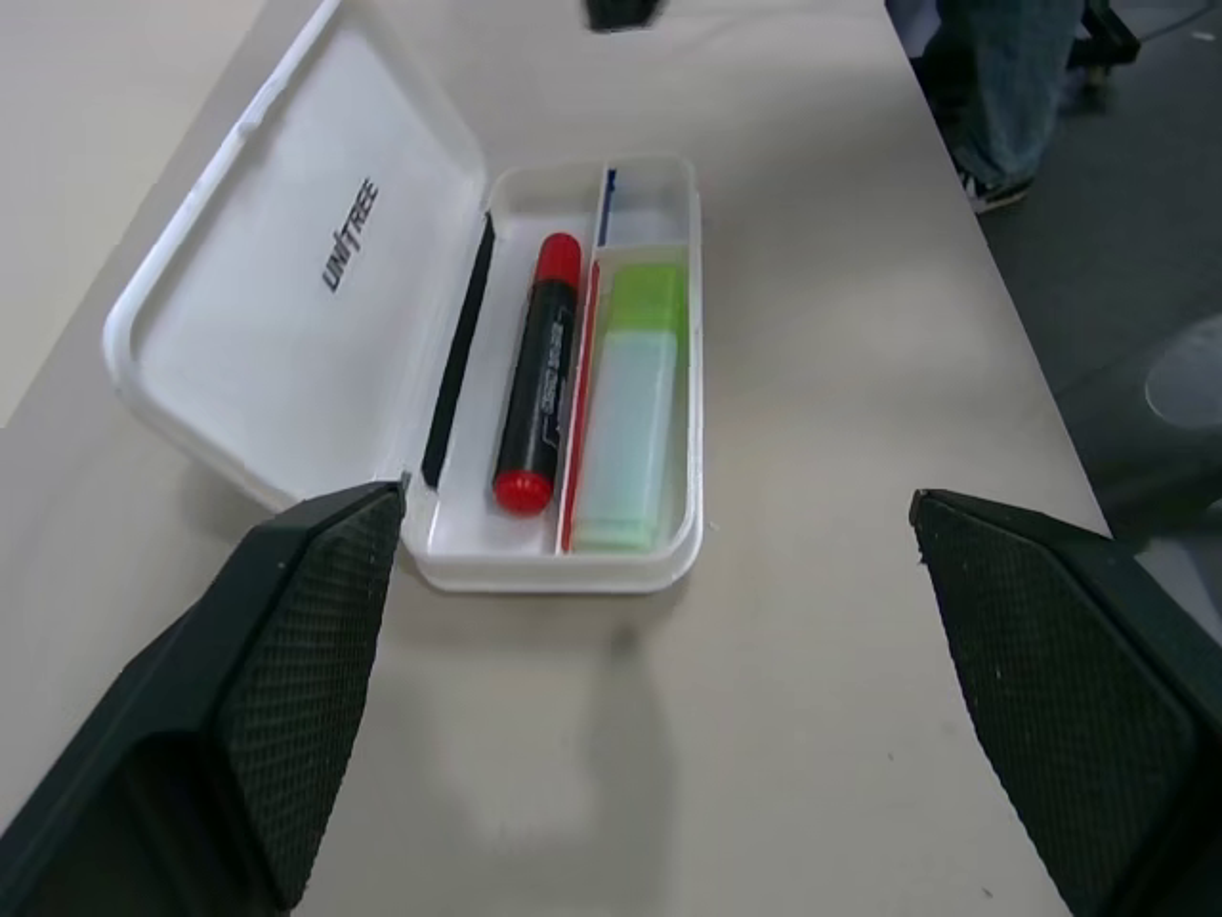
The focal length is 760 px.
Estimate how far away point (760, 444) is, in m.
0.235
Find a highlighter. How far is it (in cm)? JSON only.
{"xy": [631, 409], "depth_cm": 22.0}
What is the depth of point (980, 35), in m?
1.006
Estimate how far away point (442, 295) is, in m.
0.253
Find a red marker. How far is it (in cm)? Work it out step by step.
Location: (539, 373)
Edge pixels: (516, 370), (567, 379)
Apparent size = √((567 - 516)² + (379 - 370)²) = 52 px
Real size ≈ 1.6 cm
Distance = focal length × real size / apparent size = 760 × 1.6 / 52 = 23.4 cm
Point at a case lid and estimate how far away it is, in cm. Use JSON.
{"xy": [289, 287], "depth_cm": 18.2}
